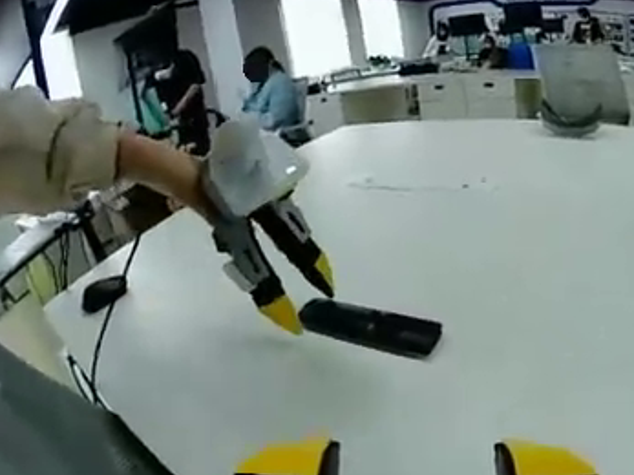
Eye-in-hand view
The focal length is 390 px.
camera range to the spot at (181, 364):
41 cm
the spot at (415, 150) distance from lens:
91 cm
range to the spot at (116, 147):
30 cm
the spot at (583, 258) vs the spot at (137, 11) farther:
the spot at (137, 11)
